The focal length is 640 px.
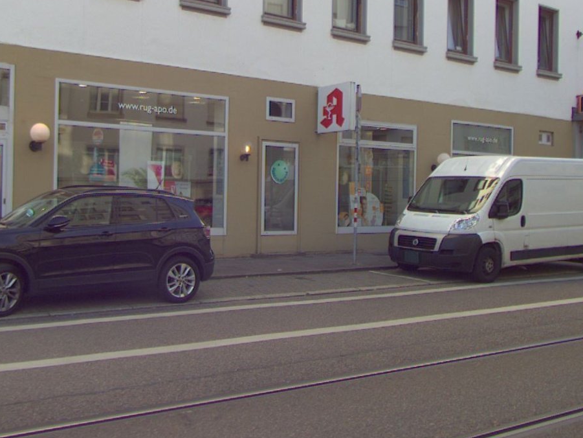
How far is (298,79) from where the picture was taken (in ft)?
49.6

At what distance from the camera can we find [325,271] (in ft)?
40.1

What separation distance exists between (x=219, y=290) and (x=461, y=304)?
11.2 feet

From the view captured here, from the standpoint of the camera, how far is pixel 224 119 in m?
13.9

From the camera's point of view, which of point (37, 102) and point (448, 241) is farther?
point (448, 241)

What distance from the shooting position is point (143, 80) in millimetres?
12620

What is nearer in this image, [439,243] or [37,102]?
[37,102]

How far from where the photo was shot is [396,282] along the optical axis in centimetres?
1158

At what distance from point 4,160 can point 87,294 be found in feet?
12.3

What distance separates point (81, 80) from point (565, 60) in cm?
1650

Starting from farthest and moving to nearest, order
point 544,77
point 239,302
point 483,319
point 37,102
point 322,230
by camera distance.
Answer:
point 544,77 → point 322,230 → point 37,102 → point 239,302 → point 483,319

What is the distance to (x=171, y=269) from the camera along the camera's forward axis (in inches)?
355

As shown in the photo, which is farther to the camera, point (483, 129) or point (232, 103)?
point (483, 129)

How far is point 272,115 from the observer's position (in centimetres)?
1472

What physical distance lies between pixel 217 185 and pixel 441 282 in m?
5.20

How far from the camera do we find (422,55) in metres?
17.8

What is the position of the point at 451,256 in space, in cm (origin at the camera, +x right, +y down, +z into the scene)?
(298, 68, 1267)

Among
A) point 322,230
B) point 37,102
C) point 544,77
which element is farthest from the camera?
point 544,77

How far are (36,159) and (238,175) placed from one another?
4537 mm

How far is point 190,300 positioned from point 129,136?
532 cm

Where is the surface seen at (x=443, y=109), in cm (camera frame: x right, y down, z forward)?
(415, -294, 1834)

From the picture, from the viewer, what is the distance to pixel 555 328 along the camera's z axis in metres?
7.86

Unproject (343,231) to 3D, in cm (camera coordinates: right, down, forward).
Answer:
(124, 30, 1620)
